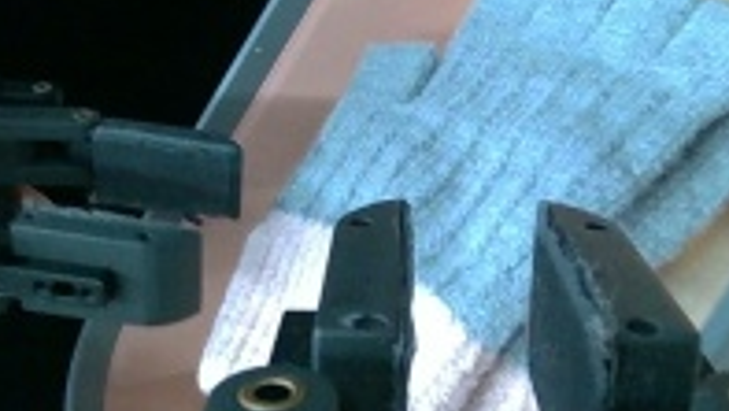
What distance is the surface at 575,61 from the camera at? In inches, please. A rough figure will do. Approximately 8 in.
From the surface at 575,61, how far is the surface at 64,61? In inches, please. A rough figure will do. Approximately 30 in.
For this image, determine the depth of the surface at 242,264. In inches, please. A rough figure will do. Approximately 9 in.
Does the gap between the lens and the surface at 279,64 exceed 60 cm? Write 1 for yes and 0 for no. 0
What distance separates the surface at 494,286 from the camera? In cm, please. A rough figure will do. Approximately 18 cm.
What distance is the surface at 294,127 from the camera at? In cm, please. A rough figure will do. Approximately 28 cm.
